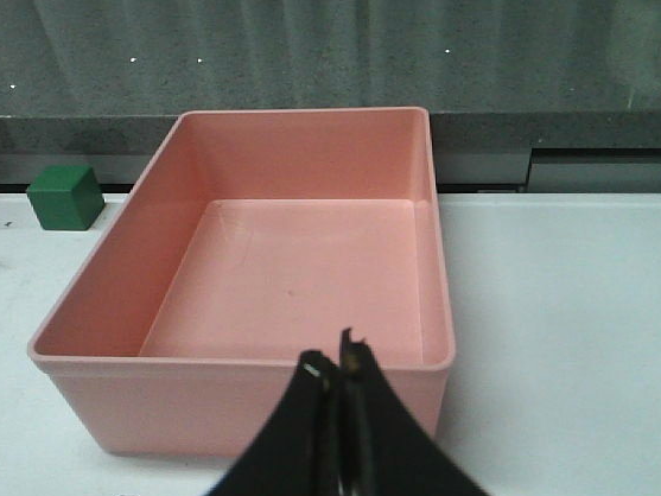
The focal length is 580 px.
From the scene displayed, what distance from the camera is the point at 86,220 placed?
1.956 feet

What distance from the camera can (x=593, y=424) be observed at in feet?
1.29

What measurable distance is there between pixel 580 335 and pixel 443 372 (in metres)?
0.20

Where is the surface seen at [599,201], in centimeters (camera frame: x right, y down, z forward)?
(26.9, -4.7, 59.0)

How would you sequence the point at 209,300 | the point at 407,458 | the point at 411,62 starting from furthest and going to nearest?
the point at 411,62 → the point at 209,300 → the point at 407,458

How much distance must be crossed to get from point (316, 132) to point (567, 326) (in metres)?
0.28

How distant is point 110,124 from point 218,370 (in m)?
0.37

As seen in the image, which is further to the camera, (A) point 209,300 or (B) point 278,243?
(B) point 278,243

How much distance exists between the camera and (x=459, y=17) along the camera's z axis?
30.70 inches

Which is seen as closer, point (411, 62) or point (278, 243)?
point (278, 243)

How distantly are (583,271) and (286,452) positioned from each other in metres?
0.49

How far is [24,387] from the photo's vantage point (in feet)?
1.46

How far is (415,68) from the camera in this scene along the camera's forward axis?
0.65 m

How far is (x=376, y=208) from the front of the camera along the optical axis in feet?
1.95

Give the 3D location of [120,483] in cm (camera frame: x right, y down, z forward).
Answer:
(-13.3, 14.9, 37.7)

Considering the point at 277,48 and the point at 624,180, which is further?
the point at 277,48

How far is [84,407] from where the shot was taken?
13.97 inches

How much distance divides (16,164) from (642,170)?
65.8cm

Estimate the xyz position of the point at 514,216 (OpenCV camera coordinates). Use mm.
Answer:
(181, -31, 578)

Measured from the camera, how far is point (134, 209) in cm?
45.3

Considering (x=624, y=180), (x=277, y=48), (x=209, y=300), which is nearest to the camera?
(x=209, y=300)

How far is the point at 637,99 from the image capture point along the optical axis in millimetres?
555

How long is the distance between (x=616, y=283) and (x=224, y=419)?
1.124 feet
